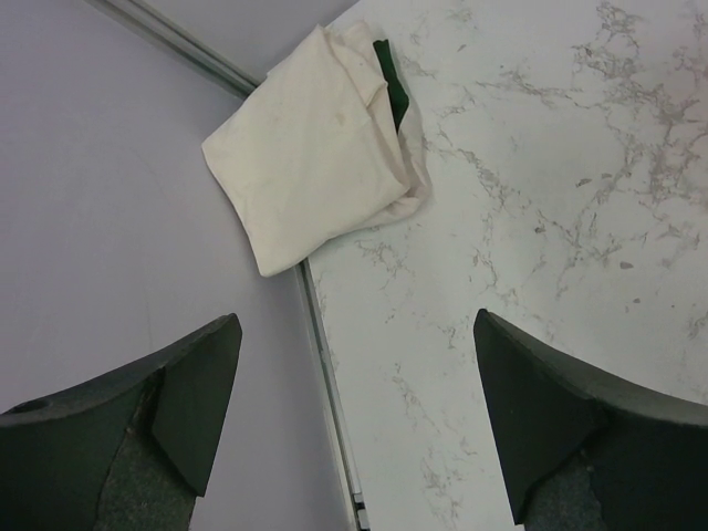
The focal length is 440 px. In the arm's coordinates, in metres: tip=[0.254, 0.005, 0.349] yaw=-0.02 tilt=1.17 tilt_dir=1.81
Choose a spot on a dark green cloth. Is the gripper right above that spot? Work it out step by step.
Dark green cloth: at (396, 94)
Going straight down, the gripper lands at: (541, 347)
Offset right in the picture ≈ -0.129 m
Offset up in the picture ≈ 0.304 m
Picture right, in the arm's axes = (cos(yaw), sin(yaw)) = (cos(-0.02), sin(-0.02)) = (1.000, -0.020)
Picture up, in the arm's axes = (-sin(yaw), cos(yaw)) = (0.020, 1.000)
Move = offset right * picture right + offset up * picture up = -0.129 * (1.000, -0.020) + 0.304 * (0.020, 1.000) = (-0.123, 0.307) m
Target = tip + move = (0.254, 0.005) + (-0.123, 0.307) = (0.131, 0.312) m
Distance to move = sqrt((-0.123)^2 + 0.307^2) = 0.331 m
Lined up (within 0.02 m)? 0.331 >= 0.02, so no
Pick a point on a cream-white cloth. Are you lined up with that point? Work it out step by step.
Cream-white cloth: at (311, 165)
Going straight down, the gripper lands at: (541, 347)
Offset right in the picture ≈ -0.229 m
Offset up in the picture ≈ 0.222 m
Picture right, in the arm's axes = (cos(yaw), sin(yaw)) = (cos(-0.02), sin(-0.02)) = (1.000, -0.020)
Picture up, in the arm's axes = (-sin(yaw), cos(yaw)) = (0.020, 1.000)
Move = offset right * picture right + offset up * picture up = -0.229 * (1.000, -0.020) + 0.222 * (0.020, 1.000) = (-0.225, 0.227) m
Target = tip + move = (0.254, 0.005) + (-0.225, 0.227) = (0.029, 0.232) m
Distance to move = sqrt((-0.225)^2 + 0.227^2) = 0.320 m
Lined up (within 0.02 m)? 0.320 >= 0.02, so no
